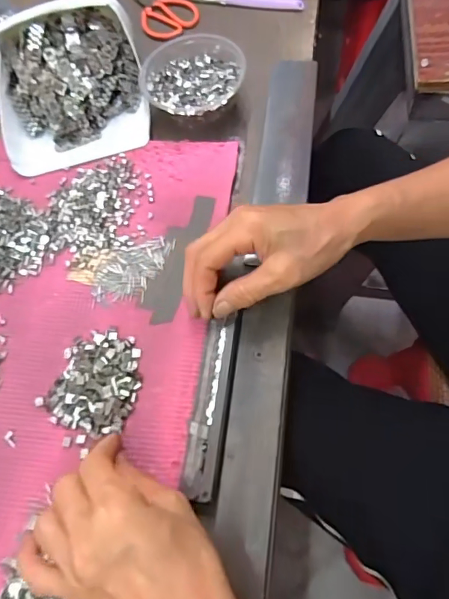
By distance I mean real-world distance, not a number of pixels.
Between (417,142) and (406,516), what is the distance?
0.414 metres

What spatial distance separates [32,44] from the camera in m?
0.429

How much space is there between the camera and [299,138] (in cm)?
42.8

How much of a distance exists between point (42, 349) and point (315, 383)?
0.269 m

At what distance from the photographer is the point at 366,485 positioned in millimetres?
428

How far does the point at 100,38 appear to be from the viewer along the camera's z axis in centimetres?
43.3

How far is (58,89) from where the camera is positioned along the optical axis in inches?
17.11

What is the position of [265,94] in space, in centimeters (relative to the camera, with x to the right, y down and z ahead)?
(4.3, -21.8, 45.2)

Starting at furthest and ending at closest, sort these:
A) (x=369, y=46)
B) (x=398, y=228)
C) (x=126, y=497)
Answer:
1. (x=369, y=46)
2. (x=398, y=228)
3. (x=126, y=497)

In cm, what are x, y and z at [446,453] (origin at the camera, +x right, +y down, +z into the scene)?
(19.5, 12.8, 43.7)

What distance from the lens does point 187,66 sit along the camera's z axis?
17.30 inches

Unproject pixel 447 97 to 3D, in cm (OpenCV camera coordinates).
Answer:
(25.5, -23.1, 48.8)

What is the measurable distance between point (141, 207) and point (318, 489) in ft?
0.964

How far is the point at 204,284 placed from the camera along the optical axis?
1.065ft

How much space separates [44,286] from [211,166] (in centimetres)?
18.4

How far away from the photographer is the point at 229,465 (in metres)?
0.350

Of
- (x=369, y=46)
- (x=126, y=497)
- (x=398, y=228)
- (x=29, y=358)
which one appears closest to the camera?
(x=126, y=497)

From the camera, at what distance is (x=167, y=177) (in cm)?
42.2

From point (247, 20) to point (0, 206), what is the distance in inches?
13.78

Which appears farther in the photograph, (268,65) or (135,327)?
(268,65)

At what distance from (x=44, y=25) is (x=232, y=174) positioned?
25.5cm

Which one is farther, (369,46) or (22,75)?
(369,46)
